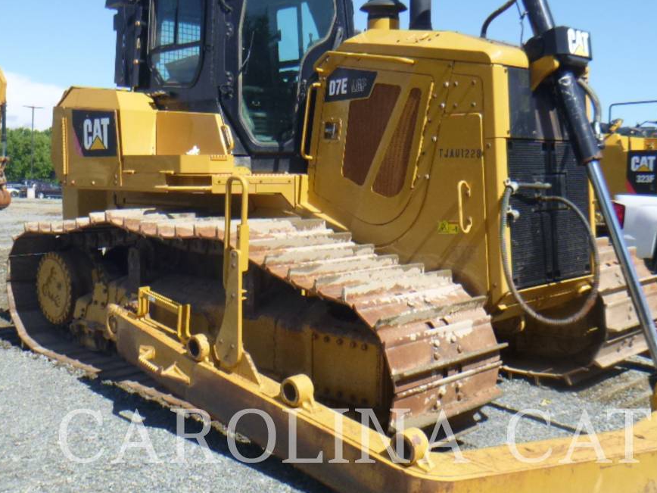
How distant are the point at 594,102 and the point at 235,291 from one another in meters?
2.52

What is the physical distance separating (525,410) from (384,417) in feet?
3.58

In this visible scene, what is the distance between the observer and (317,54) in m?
5.23

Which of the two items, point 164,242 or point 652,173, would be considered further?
point 652,173

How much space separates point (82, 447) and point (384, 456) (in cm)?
167

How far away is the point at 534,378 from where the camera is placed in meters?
4.92

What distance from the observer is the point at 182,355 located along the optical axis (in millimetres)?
4321

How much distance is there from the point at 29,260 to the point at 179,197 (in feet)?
5.86

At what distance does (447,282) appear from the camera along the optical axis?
407cm

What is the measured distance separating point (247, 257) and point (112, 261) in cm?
223

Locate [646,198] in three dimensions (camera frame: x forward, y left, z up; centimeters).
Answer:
(966, -396, 61)

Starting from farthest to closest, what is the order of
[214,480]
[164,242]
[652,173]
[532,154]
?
[652,173] > [164,242] > [532,154] > [214,480]

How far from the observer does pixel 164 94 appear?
562 cm

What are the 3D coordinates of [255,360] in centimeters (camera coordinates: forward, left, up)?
(457, 43, -66)

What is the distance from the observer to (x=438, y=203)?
14.1ft

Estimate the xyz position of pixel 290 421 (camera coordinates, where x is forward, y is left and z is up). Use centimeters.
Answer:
(354, 17, -79)

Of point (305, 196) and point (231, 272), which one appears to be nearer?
point (231, 272)

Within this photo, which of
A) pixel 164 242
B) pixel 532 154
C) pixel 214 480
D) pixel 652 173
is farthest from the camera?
pixel 652 173

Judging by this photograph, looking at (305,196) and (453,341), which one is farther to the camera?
(305,196)

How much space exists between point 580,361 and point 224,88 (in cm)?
290

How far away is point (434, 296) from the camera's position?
3.85 meters

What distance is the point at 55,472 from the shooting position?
3.62 m

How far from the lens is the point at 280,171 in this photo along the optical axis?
5.28 metres
